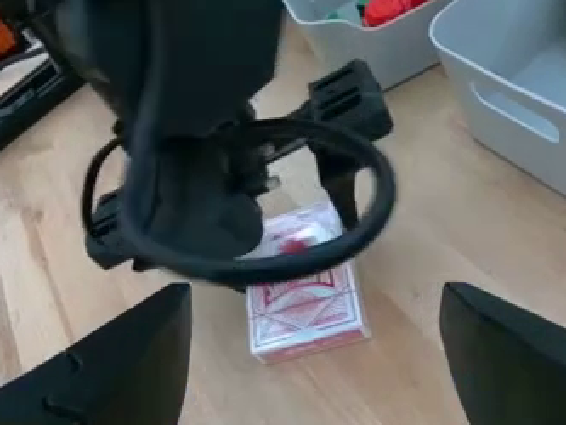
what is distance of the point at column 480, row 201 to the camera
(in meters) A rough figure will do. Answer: The point at column 480, row 201 appears at a camera distance of 0.33 m.
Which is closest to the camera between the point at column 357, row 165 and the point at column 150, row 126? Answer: Between the point at column 357, row 165 and the point at column 150, row 126, the one closer to the camera is the point at column 150, row 126.
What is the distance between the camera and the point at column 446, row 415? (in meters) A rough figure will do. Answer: The distance between the lens and the point at column 446, row 415 is 0.27 m.
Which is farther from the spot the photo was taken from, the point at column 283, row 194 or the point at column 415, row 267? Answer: Of the point at column 283, row 194 and the point at column 415, row 267, the one sitting further away is the point at column 283, row 194.
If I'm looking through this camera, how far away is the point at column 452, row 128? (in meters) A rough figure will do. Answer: The camera sees the point at column 452, row 128 at a depth of 0.37 m.
